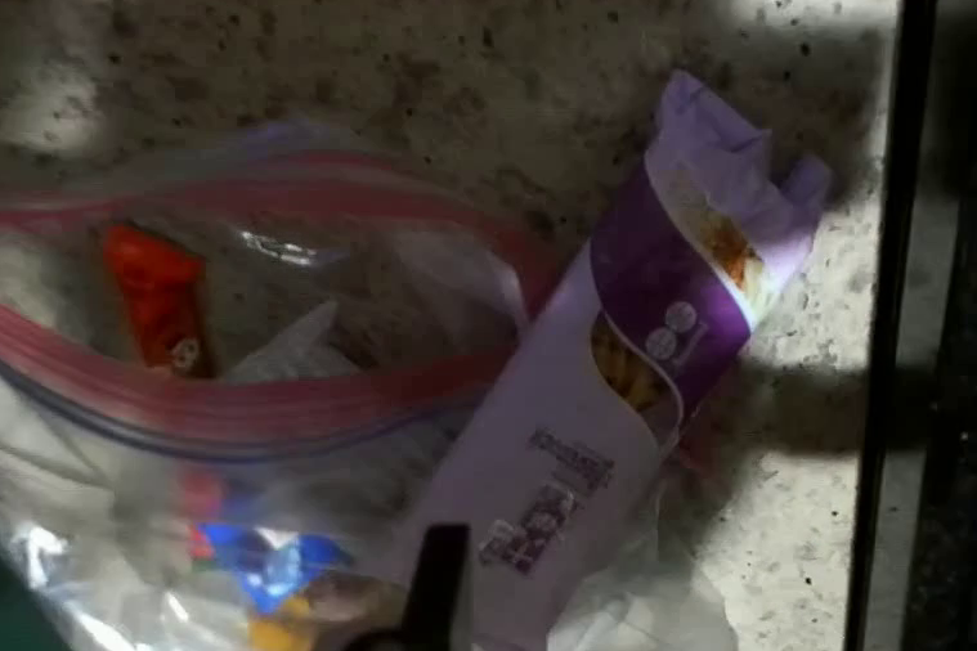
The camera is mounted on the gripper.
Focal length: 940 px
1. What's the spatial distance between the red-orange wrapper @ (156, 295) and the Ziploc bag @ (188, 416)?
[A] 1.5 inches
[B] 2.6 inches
[A]
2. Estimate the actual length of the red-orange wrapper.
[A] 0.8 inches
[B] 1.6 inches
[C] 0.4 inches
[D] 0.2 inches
[B]
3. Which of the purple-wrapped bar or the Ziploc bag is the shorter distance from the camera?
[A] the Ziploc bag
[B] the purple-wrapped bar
[B]
